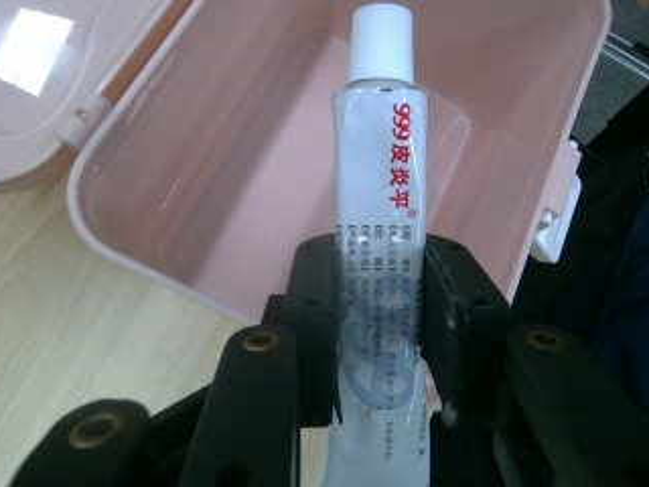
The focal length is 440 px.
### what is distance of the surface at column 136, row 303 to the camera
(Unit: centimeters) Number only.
25.9

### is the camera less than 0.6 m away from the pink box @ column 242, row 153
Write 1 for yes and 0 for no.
1

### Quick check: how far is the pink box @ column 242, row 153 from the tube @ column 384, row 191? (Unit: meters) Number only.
0.217

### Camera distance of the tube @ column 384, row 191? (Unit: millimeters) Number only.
89

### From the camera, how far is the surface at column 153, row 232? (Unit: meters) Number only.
0.268

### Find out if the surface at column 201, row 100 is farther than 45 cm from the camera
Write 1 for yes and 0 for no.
0

